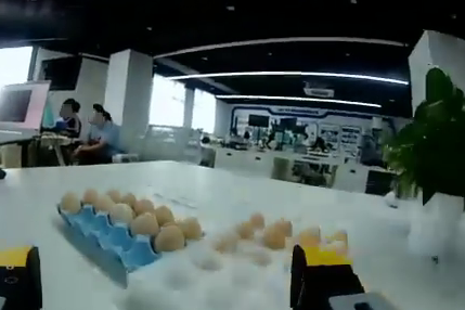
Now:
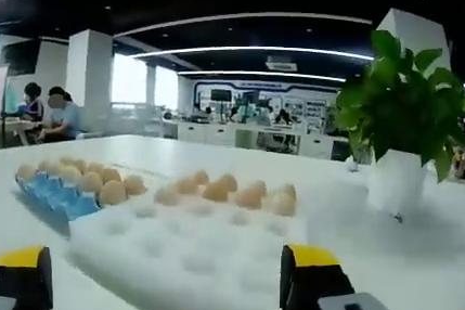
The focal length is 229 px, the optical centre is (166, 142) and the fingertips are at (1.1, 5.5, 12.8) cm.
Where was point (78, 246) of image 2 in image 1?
[137, 298]
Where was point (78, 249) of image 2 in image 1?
[137, 302]
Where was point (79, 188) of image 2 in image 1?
[131, 229]
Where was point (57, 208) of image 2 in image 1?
[110, 251]
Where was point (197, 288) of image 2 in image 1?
out of view
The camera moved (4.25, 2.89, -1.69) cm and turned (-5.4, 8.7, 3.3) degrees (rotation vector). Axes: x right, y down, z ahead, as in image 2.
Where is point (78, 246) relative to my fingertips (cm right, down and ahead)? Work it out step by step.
In image 1: (137, 298)
Lens distortion: too large to triangulate
Depth: about 21.7 cm
Right of the camera: about -9.5 cm
Down from the camera: about 11.3 cm
Offset = (right, down, depth) - fingertips = (-9.5, 11.3, 21.7) - (1.1, 5.5, 12.8) = (-10.6, 5.8, 8.9) cm
Is that point where the fingertips would close? no
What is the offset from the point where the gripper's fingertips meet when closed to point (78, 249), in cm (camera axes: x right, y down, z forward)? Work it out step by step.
In image 1: (137, 302)
Lens distortion: too large to triangulate
Depth: about 21.9 cm
Right of the camera: about -9.6 cm
Down from the camera: about 11.9 cm
Offset = (right, down, depth) - fingertips = (-9.6, 11.9, 21.9) - (1.1, 5.5, 12.8) = (-10.7, 6.4, 9.1) cm
Is that point where the fingertips would close? no
